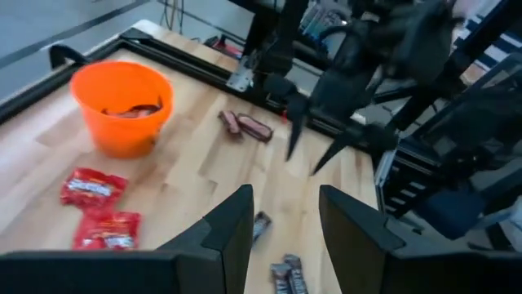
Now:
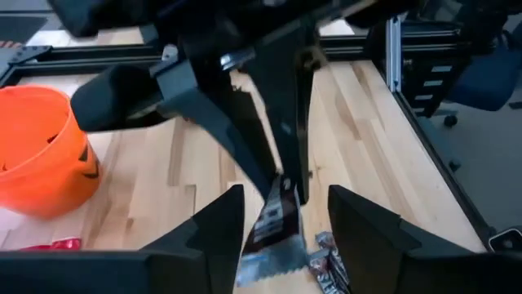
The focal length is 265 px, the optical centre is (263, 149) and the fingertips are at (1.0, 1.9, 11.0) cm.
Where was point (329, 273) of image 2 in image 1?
[286, 281]
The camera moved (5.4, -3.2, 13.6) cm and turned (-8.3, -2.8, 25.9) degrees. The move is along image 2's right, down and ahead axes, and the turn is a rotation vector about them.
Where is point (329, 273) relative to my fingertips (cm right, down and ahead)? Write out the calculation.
In image 1: (286, 281)
Lens distortion: small
Corrected for the turn = (286, 281) rotated by (8.3, 2.8, -25.9) degrees = (342, 214)
Disparity in y = 214 - 273 = -59 px
Pixels from centre = 214 - 149 = 65 px
Depth = (focal length * move down - pixels from centre * move ahead) / disparity = (265 * (-3.2) - 65 * 13.6) / (-59) = (-848 - 884) / (-59) = -1732 / (-59) = 29.4 cm
Right of the camera = (x - centre x) * depth / focal length = (329 - 263) * 29.4 / 265 = 7.3 cm
Down from the camera = (y - centre y) * depth / focal length = (273 - 149) * 29.4 / 265 = 13.8 cm
From the fingertips = (right, down, depth) - fingertips = (7.3, 13.8, 29.4) - (1.0, 1.9, 11.0) = (6.3, 11.9, 18.4) cm
Would the fingertips close on that exact spot? no
